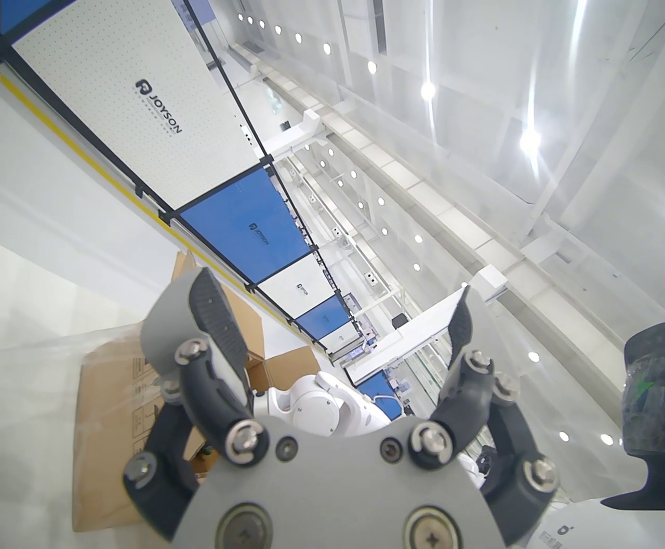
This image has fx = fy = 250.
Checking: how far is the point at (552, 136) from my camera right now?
356.5 centimetres
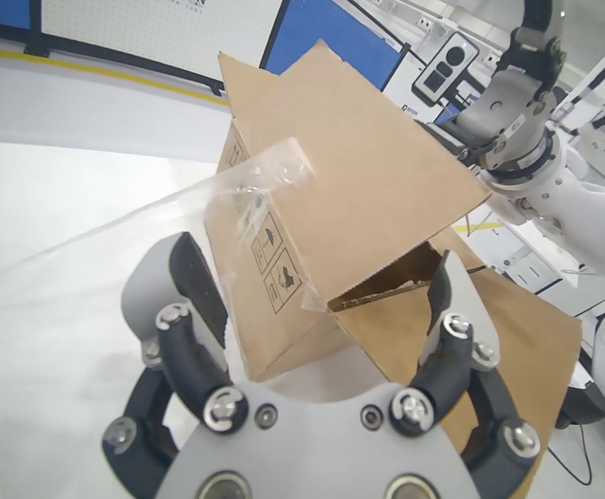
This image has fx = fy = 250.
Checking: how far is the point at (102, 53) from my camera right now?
165.0 centimetres
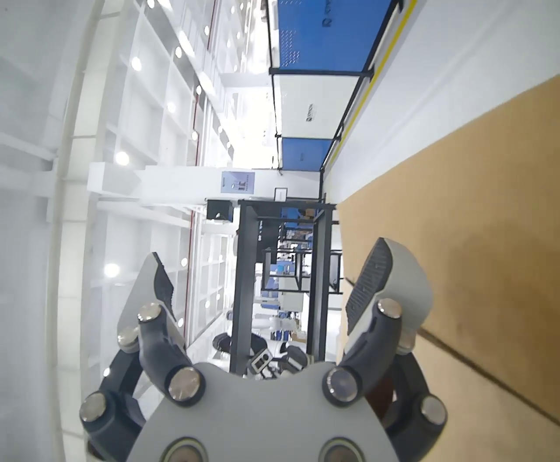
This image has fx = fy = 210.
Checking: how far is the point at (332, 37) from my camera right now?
196.6 centimetres
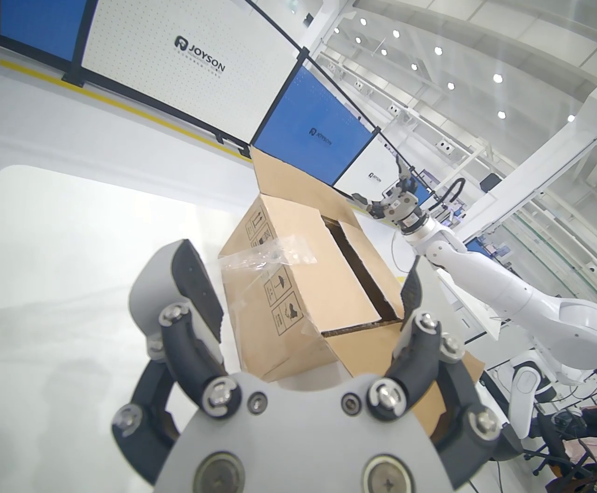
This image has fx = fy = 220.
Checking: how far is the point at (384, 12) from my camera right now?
525.3 centimetres
